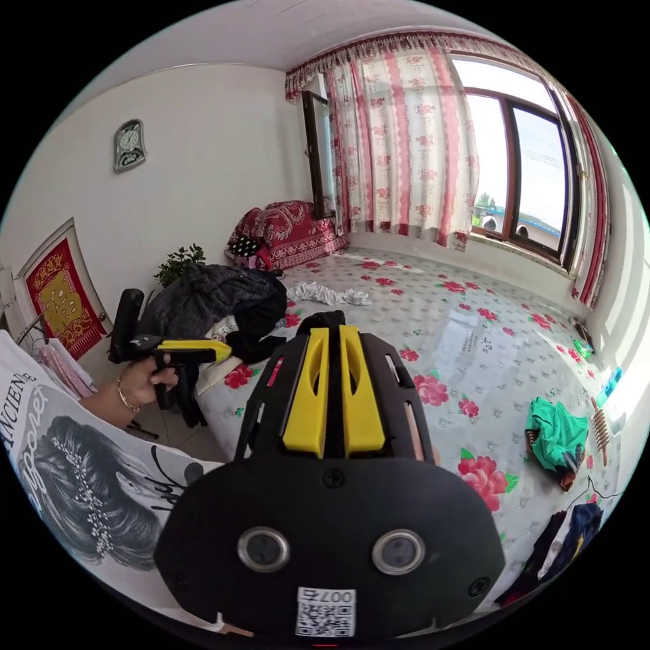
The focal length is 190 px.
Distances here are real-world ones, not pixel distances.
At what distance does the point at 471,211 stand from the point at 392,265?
839 millimetres

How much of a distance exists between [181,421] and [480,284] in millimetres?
2832

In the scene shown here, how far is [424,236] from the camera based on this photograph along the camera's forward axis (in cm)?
142.3

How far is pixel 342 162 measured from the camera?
144.8cm

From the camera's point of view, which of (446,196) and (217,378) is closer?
(217,378)

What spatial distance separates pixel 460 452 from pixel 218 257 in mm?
2203

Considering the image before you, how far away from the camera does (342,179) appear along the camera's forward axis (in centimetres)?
156.4

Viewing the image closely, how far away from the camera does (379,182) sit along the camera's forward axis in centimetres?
139.6

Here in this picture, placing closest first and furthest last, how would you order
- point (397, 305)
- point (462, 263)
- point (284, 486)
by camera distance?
1. point (284, 486)
2. point (397, 305)
3. point (462, 263)

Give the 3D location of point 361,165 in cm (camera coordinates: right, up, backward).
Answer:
(33.6, 156.5, -137.3)

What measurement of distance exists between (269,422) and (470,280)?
178.8 centimetres

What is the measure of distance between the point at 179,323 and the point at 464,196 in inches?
77.39

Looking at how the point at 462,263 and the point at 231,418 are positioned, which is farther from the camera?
the point at 462,263

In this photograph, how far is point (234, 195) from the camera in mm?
1479

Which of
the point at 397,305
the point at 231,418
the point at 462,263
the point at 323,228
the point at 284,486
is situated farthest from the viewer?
the point at 323,228

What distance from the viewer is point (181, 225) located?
1.257 meters

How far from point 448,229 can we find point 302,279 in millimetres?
1279

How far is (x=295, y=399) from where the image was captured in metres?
0.073

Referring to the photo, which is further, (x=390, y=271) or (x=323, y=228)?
(x=323, y=228)

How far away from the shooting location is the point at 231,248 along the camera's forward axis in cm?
157.7

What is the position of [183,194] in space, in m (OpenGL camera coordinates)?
(-1.257, 1.210, -1.133)

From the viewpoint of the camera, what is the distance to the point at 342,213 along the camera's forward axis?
178.8cm

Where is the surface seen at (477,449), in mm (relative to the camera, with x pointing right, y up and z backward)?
(443, -344, -384)
